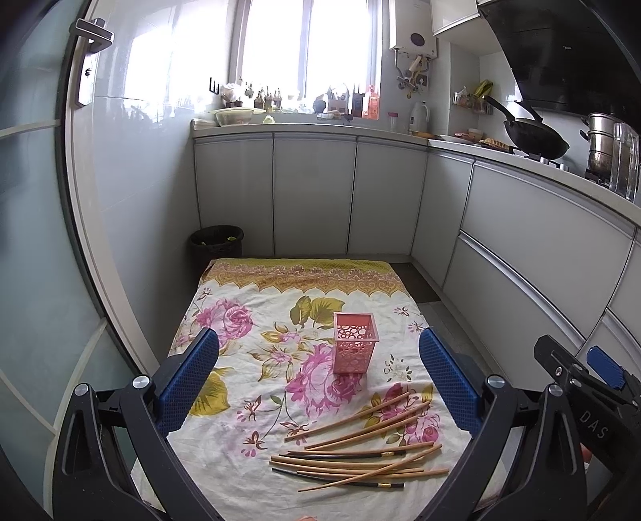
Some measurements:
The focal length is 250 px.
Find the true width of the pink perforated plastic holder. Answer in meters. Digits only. 0.073
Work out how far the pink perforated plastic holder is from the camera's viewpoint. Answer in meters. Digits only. 0.413
